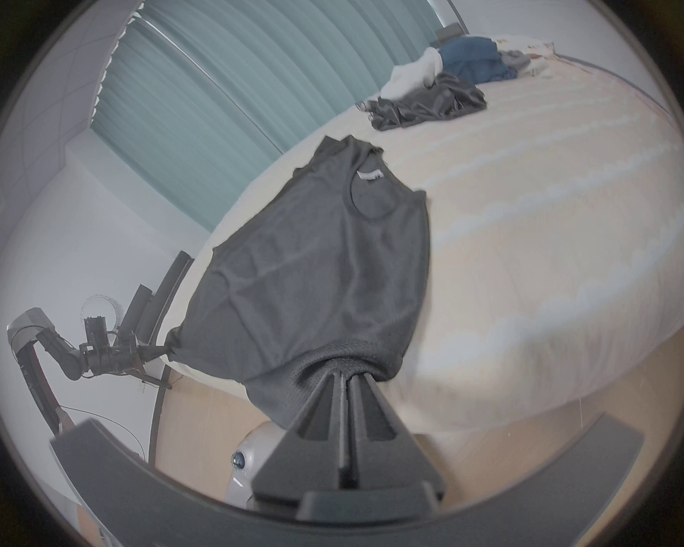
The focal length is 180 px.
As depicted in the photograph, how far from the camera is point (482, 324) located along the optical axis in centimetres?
8.3

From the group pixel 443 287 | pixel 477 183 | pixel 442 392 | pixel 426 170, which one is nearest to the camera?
pixel 442 392

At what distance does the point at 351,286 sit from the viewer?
139 mm

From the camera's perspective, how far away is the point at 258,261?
0.892 feet

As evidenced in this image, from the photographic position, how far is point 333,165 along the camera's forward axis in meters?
0.328

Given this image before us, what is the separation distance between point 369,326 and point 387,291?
1.05 inches

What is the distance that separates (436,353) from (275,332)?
13.7 centimetres

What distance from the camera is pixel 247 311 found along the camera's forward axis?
210mm

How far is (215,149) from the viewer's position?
4.491 feet

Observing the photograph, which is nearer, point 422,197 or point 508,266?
point 508,266

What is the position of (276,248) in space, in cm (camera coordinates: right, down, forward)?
(-9.4, -3.6, 25.8)

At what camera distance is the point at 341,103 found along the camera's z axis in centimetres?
113.3

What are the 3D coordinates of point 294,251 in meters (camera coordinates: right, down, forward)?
(-0.057, -0.026, 0.221)

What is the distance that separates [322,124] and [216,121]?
0.977 metres

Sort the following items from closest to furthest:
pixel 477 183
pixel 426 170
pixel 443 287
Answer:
pixel 443 287 < pixel 477 183 < pixel 426 170

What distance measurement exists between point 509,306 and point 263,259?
0.281m

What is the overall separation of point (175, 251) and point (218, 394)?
190.9cm

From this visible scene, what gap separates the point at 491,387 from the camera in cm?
6.9

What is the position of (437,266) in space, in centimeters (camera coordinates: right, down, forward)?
(6.4, -0.4, 11.6)

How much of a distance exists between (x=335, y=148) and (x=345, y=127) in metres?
0.302

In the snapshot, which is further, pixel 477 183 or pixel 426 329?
pixel 477 183

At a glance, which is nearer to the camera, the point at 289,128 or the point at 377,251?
the point at 377,251

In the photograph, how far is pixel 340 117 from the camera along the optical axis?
81.3cm
